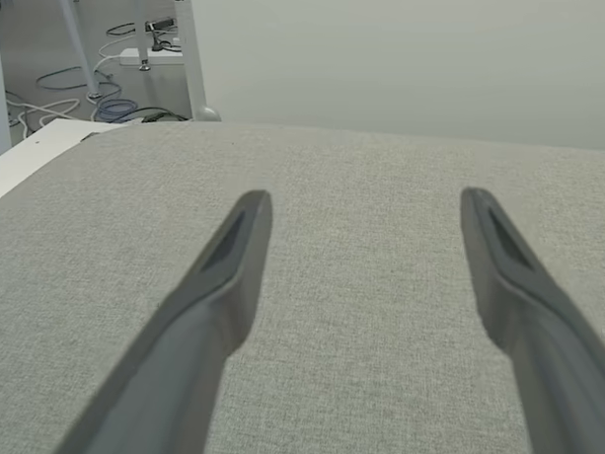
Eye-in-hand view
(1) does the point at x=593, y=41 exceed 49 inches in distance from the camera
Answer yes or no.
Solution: No
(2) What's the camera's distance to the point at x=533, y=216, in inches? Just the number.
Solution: 14.3
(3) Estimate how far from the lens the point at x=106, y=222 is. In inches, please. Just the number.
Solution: 15.6
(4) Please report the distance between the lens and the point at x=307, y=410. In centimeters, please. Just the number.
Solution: 26.1
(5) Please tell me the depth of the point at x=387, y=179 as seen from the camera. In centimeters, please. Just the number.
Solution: 41.9
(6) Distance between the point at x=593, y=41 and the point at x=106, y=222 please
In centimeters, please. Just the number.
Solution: 63.0
